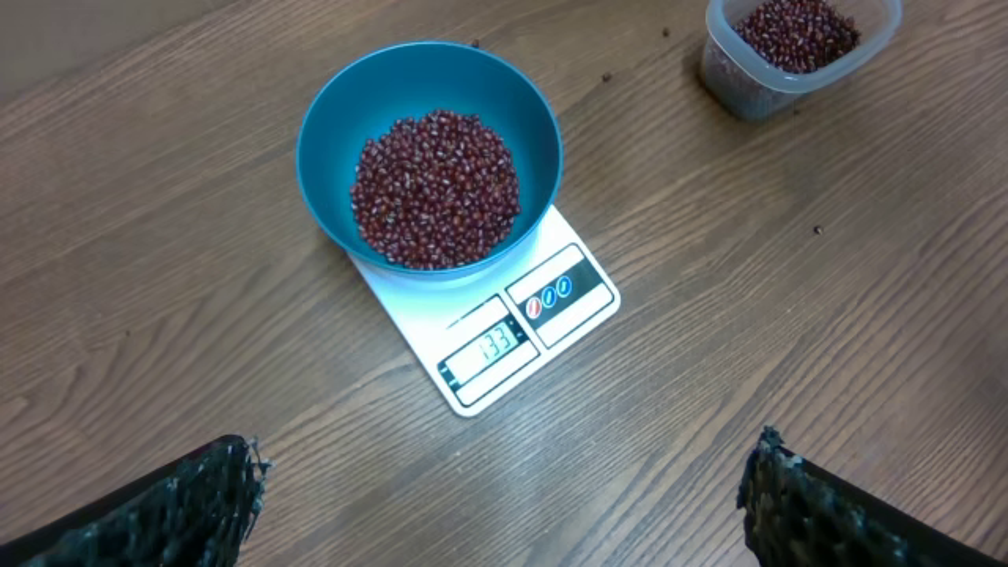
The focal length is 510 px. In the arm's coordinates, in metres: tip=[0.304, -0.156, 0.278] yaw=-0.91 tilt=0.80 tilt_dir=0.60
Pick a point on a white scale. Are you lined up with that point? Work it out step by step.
White scale: pixel (489, 323)
Spot straight below the gripper: (476, 466)
Error right in the image: about 0.006 m
Error up in the image: about 0.099 m
Image right, in the arm's axes = (cos(yaw), sin(yaw)) = (cos(-0.91), sin(-0.91)) = (0.614, -0.790)
Image up, in the arm's axes = (-sin(yaw), cos(yaw)) = (0.790, 0.614)
Move = error right * image right + error up * image up = 0.006 * (0.614, -0.790) + 0.099 * (0.790, 0.614) = (0.082, 0.056) m
Target = tip + move = (0.304, -0.156) + (0.082, 0.056) = (0.386, -0.100) m
Distance to move = sqrt(0.082^2 + 0.056^2) = 0.099 m
Lined up (within 0.02 m)? 0.099 >= 0.02, so no
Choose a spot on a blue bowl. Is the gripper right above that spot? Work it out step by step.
Blue bowl: pixel (418, 77)
Spot straight below the gripper: (476, 466)
Error right in the image: about -0.051 m
Error up in the image: about 0.262 m
Image right, in the arm's axes = (cos(yaw), sin(yaw)) = (cos(-0.91), sin(-0.91)) = (0.614, -0.790)
Image up, in the arm's axes = (-sin(yaw), cos(yaw)) = (0.790, 0.614)
Move = error right * image right + error up * image up = -0.051 * (0.614, -0.790) + 0.262 * (0.790, 0.614) = (0.176, 0.201) m
Target = tip + move = (0.304, -0.156) + (0.176, 0.201) = (0.480, 0.045) m
Distance to move = sqrt(0.176^2 + 0.201^2) = 0.267 m
Lined up (within 0.02 m)? 0.267 >= 0.02, so no
